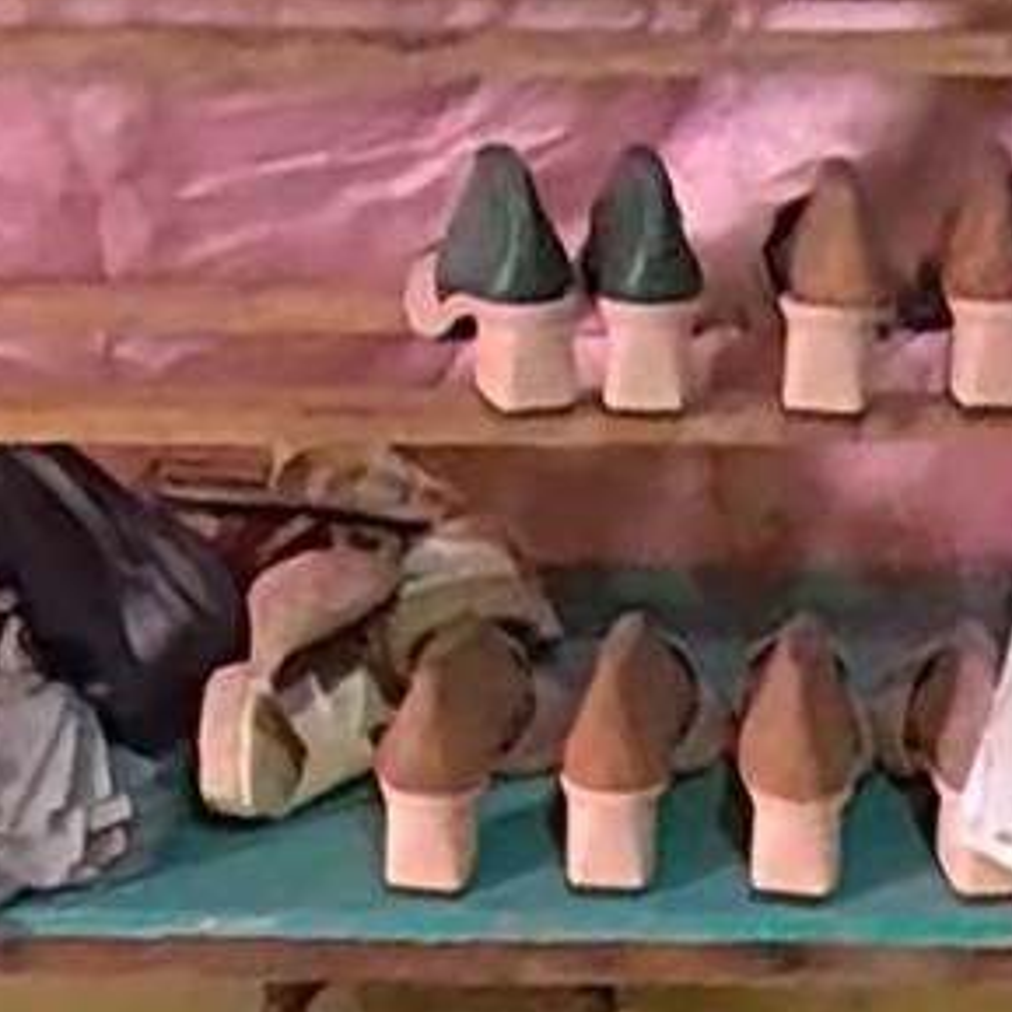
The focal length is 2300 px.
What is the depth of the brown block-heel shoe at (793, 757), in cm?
127.8
